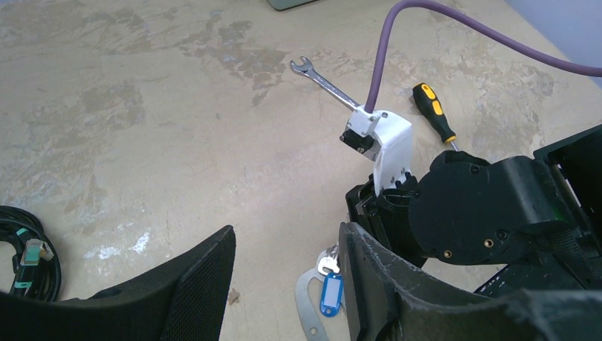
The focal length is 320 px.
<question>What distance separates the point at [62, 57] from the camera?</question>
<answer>46.8 cm</answer>
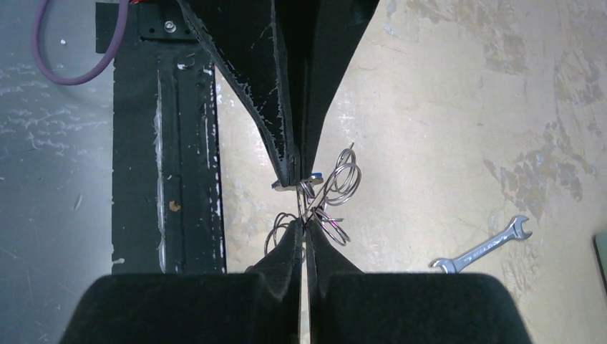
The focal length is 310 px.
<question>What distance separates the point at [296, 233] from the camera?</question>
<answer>12.9 cm</answer>
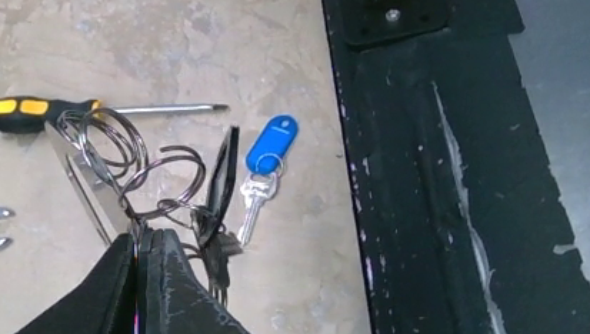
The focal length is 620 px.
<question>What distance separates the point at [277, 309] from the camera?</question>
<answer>37.9 cm</answer>
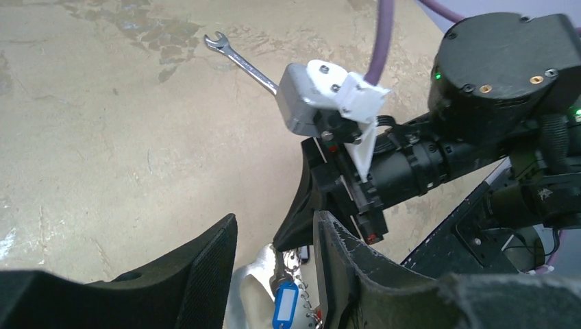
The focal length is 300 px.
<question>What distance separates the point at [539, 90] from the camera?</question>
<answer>14.0 cm</answer>
